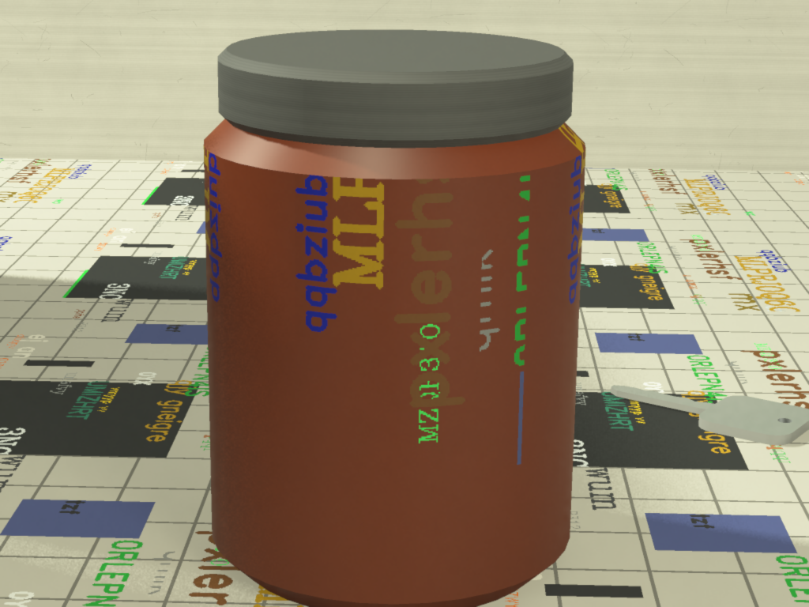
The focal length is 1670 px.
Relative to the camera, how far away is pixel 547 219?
338 millimetres

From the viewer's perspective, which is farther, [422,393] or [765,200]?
[765,200]

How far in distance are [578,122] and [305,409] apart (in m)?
0.512

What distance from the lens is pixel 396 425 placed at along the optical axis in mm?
335

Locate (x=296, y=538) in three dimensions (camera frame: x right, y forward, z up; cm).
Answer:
(-2.2, 34.7, -4.9)

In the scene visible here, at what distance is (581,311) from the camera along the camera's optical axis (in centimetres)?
58.3

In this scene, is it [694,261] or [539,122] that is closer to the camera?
[539,122]

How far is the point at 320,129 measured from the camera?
325 mm

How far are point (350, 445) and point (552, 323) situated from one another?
0.050 metres

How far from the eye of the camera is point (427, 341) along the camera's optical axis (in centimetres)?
33.1

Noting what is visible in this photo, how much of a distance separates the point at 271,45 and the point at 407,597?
0.121 metres

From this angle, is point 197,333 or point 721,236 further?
point 721,236

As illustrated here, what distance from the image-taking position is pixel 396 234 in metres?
0.324

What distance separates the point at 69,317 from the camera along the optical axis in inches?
22.36

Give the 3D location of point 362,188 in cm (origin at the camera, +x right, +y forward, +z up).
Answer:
(-0.8, 32.2, 2.2)

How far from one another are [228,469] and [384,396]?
45 millimetres

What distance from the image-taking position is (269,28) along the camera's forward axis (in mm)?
819
